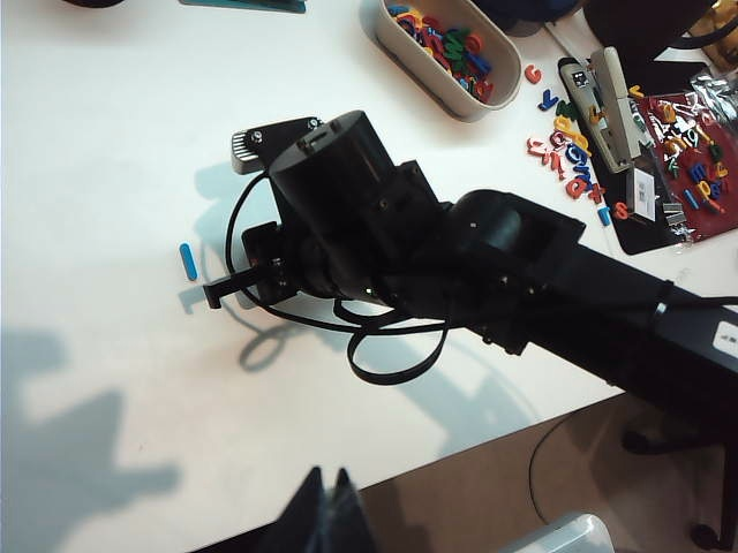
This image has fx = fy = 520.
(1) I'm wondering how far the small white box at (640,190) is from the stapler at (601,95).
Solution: around 0.135 m
